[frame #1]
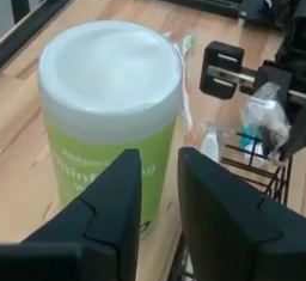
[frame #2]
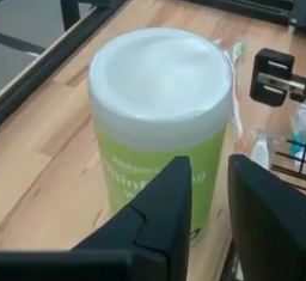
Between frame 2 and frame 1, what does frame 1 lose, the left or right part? Left
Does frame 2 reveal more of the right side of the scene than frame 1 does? No
